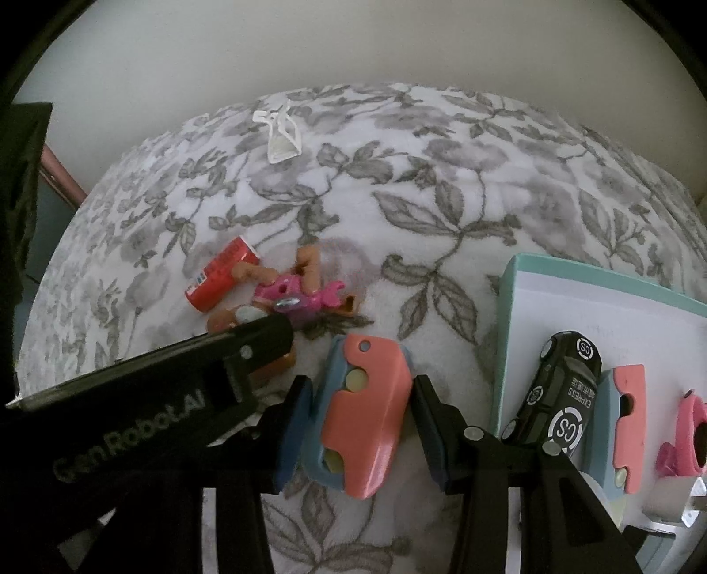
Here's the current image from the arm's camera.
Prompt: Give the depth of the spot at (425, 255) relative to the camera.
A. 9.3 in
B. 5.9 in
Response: B.

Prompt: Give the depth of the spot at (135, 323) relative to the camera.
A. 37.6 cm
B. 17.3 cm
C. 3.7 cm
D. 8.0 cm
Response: B.

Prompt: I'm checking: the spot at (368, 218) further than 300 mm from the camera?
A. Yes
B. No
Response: B.

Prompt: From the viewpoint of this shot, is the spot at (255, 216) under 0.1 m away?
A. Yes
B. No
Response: B.

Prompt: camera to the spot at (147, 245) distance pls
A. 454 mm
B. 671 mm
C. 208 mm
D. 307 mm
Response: C.

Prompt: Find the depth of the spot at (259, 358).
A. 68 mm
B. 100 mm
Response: B.

